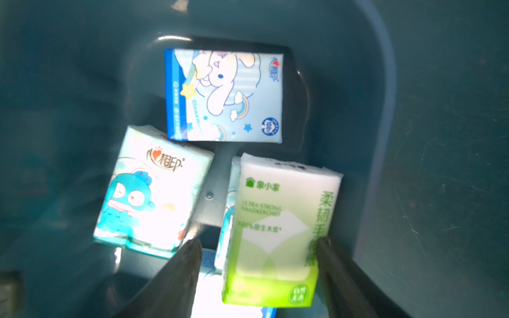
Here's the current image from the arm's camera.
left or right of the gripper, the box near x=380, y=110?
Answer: Right.
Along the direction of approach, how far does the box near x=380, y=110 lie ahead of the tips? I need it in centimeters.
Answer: Approx. 2.2cm.
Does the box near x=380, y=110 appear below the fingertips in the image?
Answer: No.
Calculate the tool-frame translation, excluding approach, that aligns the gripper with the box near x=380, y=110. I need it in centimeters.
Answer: Right: 5.5cm, then up: 6.8cm.
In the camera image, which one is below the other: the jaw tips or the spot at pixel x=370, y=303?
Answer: The spot at pixel x=370, y=303.
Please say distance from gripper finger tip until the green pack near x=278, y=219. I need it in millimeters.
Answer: Approx. 23mm.
